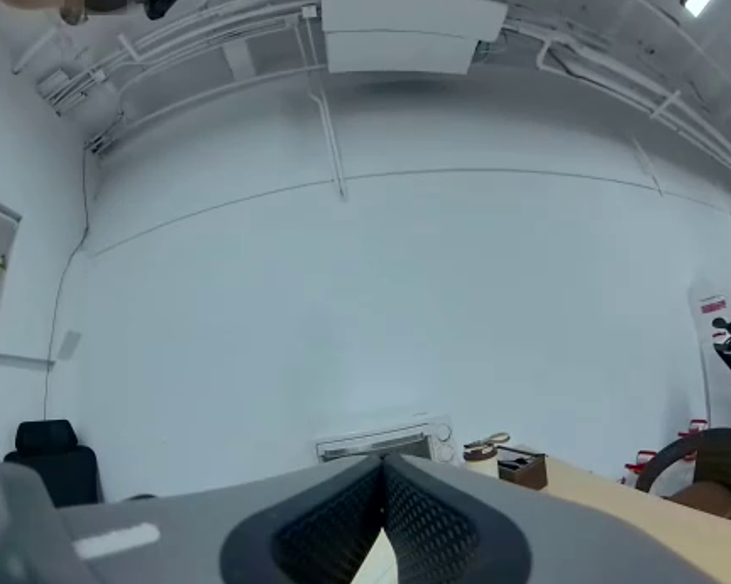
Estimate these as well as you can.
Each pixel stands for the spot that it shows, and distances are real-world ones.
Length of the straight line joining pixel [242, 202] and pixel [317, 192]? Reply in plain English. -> The estimated distance from pixel [317, 192] to pixel [242, 202] is 0.400 metres.
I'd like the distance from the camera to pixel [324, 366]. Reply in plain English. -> By my estimate, pixel [324, 366] is 1.031 metres from the camera.
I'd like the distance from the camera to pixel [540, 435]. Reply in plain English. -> The range from the camera to pixel [540, 435] is 0.900 metres.
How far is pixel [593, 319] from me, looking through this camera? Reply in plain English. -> The depth of pixel [593, 319] is 1.064 metres.
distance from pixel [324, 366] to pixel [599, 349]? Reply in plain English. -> Pixel [599, 349] lies at a distance from pixel [324, 366] of about 1.407 metres.
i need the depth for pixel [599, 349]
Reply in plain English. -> Pixel [599, 349] lies at roughly 1.012 metres from the camera.
